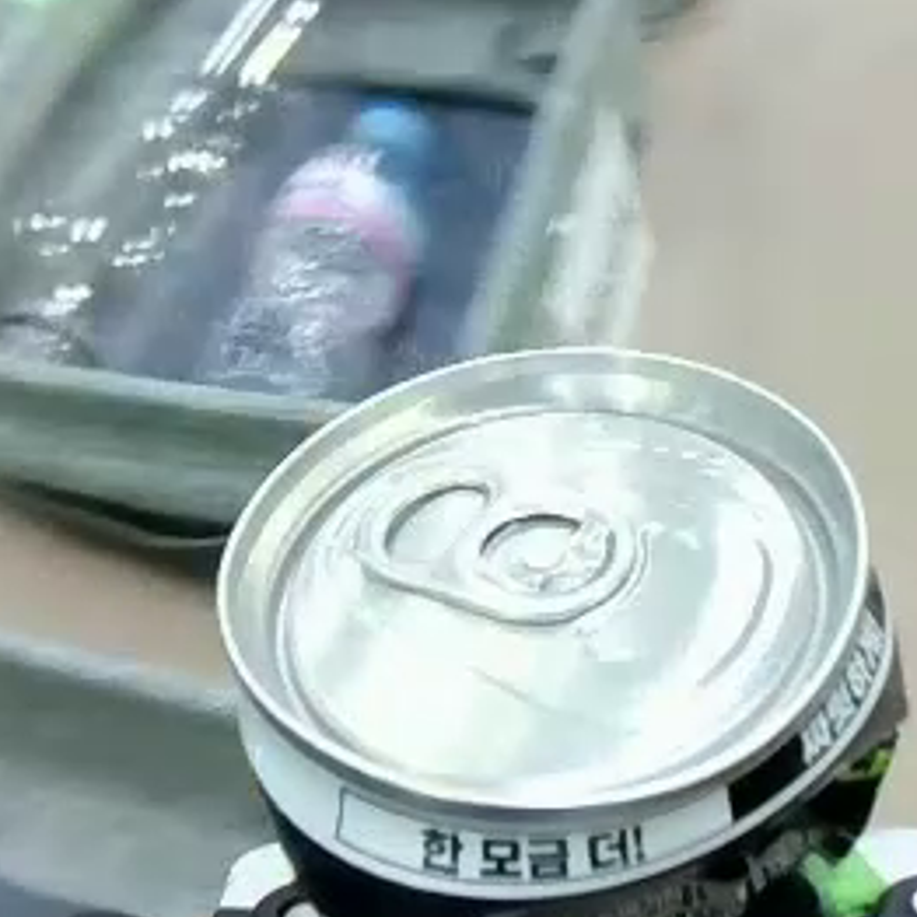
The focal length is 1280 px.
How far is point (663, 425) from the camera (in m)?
0.111
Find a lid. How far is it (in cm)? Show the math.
Location: (554, 582)
Opposite edges: (222, 581), (866, 581)
Span in the image = 866 - 222 = 644 px
True span: about 5.1 cm
Distance = focal length * true span / span in the image = 1280 * 5.1 / 644 = 10.1 cm
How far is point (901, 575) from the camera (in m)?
0.423
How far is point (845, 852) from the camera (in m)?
0.105
